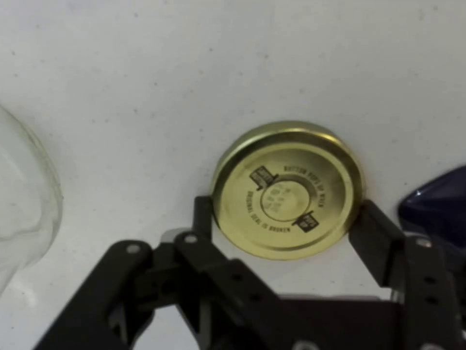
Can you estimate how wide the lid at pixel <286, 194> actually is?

64 mm.

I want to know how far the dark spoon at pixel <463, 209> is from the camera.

150 mm.

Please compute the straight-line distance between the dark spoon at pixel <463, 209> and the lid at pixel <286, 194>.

74 mm.

